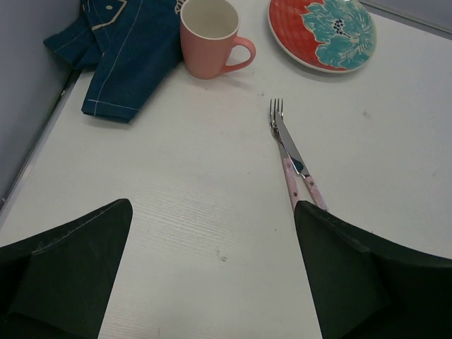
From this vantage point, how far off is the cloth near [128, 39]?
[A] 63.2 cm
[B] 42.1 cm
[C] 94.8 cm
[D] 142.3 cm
B
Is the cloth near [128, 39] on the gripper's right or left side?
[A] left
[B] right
A
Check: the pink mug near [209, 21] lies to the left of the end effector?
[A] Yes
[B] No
A
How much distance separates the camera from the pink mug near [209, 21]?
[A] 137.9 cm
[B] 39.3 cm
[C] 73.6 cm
B
